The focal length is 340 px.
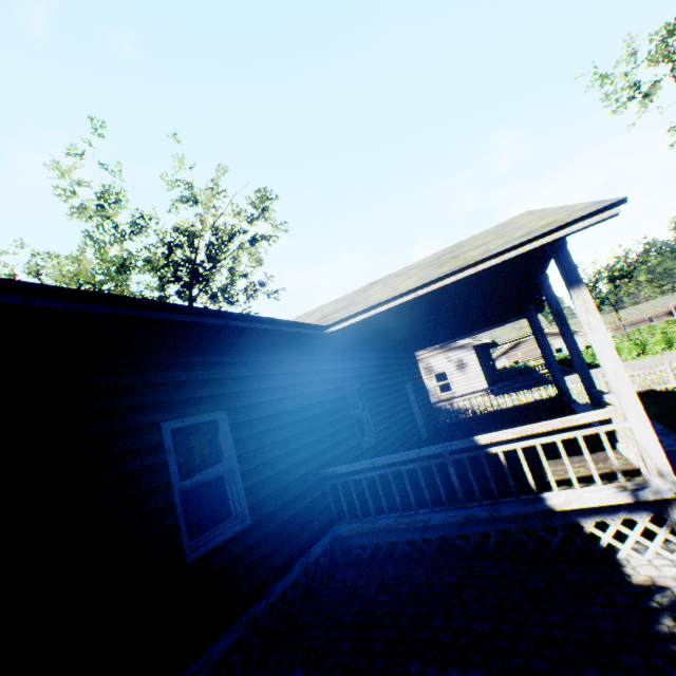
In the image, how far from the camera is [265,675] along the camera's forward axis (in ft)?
12.9

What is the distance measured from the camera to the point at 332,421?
744 cm

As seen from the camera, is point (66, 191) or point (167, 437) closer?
point (167, 437)

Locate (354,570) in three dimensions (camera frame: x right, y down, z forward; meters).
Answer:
(0.28, 3.95, 5.73)

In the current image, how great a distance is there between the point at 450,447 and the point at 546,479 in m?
1.83

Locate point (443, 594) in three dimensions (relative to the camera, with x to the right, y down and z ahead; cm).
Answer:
(138, 336, 443)

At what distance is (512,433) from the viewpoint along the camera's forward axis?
4.98 m

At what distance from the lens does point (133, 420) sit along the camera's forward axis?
380 centimetres

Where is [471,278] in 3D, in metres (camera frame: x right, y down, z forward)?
(2.21, -0.99, 5.59)

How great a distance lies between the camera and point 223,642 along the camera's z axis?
3.70 m

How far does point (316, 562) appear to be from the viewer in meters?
5.65

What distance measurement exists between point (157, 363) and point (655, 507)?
6.54m

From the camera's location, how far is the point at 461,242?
10039 millimetres

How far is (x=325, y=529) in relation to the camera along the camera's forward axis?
600cm

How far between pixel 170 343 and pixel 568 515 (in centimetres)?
583

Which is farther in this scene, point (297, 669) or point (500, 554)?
point (500, 554)

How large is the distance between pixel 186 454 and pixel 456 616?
643 cm

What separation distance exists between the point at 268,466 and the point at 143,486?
2016 millimetres

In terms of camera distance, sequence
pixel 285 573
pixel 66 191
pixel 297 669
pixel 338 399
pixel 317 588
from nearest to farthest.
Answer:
pixel 297 669, pixel 285 573, pixel 317 588, pixel 338 399, pixel 66 191

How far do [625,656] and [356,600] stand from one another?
121 inches

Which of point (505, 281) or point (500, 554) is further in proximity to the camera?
point (505, 281)

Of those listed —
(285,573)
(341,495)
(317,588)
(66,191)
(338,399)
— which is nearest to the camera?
(285,573)

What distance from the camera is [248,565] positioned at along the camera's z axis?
4.42 metres
